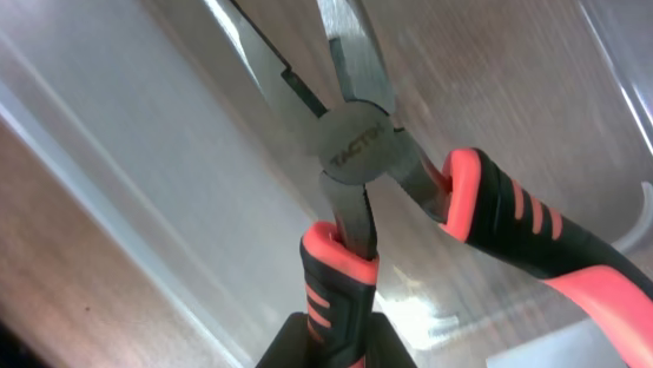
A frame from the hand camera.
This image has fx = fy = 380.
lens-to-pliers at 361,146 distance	7.3 cm
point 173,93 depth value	21.0 cm
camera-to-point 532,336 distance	21.9 cm
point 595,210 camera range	18.8 cm
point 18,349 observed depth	30.5 cm
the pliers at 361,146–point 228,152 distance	15.6 cm
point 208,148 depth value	21.7 cm
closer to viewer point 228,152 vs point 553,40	Point 553,40
